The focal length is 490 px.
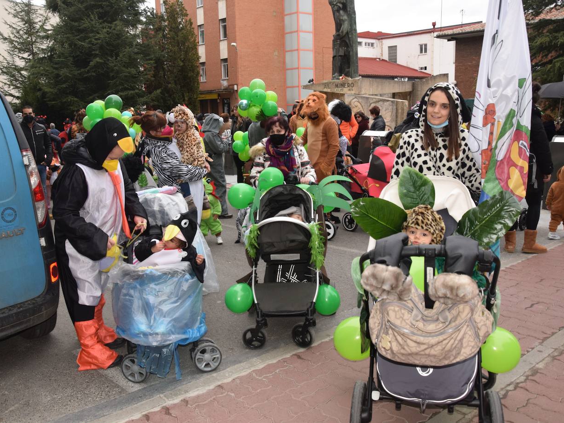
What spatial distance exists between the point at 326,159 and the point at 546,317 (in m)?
3.58

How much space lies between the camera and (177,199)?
478cm

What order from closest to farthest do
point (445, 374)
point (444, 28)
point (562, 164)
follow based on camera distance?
point (445, 374) < point (562, 164) < point (444, 28)

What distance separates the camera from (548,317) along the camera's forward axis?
4.52 metres

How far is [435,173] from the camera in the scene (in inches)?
138

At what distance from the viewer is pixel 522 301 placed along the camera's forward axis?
16.1ft

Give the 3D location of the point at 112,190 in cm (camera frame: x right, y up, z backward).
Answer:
(-130, 16, -372)

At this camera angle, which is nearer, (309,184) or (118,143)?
(118,143)

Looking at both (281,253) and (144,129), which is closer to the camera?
(281,253)

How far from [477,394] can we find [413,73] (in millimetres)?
50848

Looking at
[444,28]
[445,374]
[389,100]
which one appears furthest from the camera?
[444,28]

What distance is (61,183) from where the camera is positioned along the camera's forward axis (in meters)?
3.47

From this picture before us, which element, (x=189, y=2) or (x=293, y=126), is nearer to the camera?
(x=293, y=126)

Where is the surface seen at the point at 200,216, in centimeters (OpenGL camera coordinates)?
(-108, -7, -642)

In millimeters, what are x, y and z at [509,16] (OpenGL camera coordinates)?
(1498, 1287, -3250)

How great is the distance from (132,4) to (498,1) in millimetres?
29272

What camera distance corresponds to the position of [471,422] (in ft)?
9.93

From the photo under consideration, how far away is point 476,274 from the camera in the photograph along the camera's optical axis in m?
2.35

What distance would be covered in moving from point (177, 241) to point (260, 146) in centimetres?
203

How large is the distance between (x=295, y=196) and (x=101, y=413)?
234cm

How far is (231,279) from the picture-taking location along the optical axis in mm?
5887

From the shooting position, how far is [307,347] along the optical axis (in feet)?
13.2

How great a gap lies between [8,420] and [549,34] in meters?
20.4
